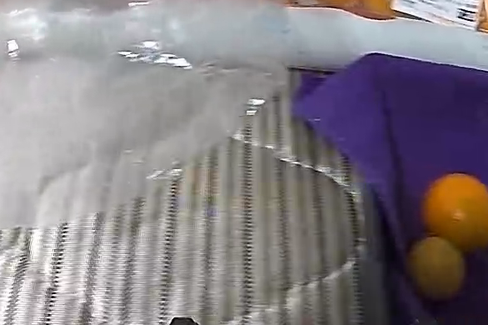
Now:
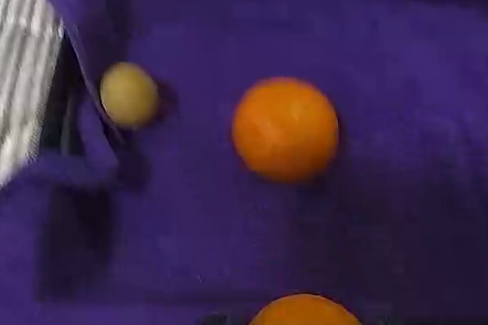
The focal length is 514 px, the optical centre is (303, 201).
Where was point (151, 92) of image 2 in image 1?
[461, 267]
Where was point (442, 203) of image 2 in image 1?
out of view
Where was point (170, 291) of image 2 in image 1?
out of view
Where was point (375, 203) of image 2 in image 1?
out of view
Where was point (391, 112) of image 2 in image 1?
out of view
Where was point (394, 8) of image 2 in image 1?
out of view
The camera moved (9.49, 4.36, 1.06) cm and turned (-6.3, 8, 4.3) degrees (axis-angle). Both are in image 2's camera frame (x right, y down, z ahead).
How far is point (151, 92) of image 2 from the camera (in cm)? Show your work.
Same point in image 1: (461, 267)
Lens distortion: too large to triangulate
Estimated depth ≈ 19.2 cm
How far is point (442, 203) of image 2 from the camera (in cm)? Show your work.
Same point in image 1: out of view, so can't triangulate
Estimated depth ≈ 21.4 cm
